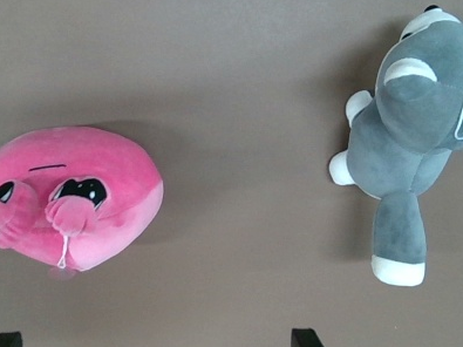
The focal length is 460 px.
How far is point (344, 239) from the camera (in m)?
0.571
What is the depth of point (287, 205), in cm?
55.8
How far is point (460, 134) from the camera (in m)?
0.394
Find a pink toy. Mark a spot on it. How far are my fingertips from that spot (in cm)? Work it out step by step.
Where the fingertips would meet: at (158, 338), depth ≈ 16.4 cm
Pink toy: at (66, 195), depth ≈ 36.6 cm
Ahead = object depth - fingertip depth = 36.6 - 16.4 = 20.2 cm
Right of the fingertips ≈ -8.7 cm
Down from the fingertips ≈ -4.2 cm
Distance = √(ahead² + right² + down²) = √(20.2² + (-8.7)² + (-4.2)²) = 22.4 cm
